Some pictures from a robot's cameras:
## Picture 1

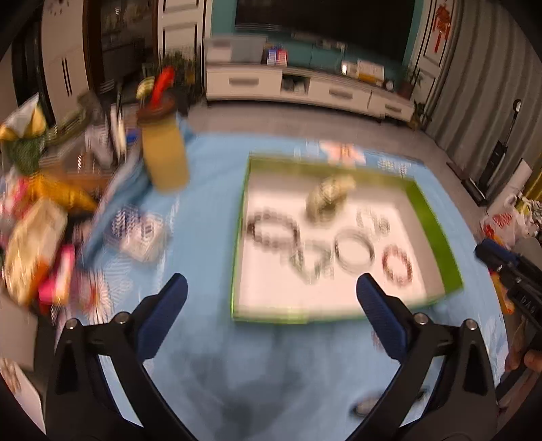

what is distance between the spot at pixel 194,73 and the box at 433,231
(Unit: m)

Approximately 1.876 m

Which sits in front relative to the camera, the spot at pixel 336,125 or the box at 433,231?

The box at 433,231

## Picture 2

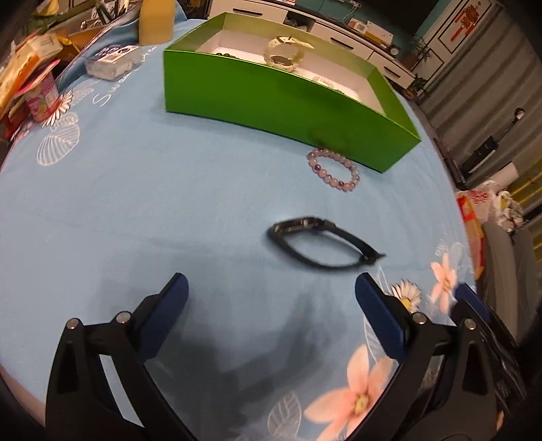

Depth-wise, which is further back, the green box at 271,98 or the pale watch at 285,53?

The pale watch

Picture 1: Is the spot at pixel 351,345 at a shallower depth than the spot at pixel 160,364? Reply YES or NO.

NO

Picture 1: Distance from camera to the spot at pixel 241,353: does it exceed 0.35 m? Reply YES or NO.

NO

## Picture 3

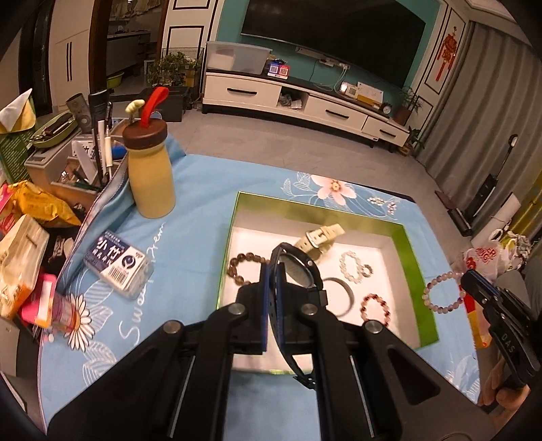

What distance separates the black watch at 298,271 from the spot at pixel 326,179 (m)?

Approximately 0.349 m

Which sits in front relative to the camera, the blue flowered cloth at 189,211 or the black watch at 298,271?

The black watch

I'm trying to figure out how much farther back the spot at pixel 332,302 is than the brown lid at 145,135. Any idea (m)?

Approximately 0.065 m

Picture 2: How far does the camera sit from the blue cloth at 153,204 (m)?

Approximately 0.142 m

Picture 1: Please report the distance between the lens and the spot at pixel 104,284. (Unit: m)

Approximately 0.195 m

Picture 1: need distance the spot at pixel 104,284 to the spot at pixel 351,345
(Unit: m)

Approximately 0.313 m

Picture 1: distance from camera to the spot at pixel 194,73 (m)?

Approximately 1.362 m

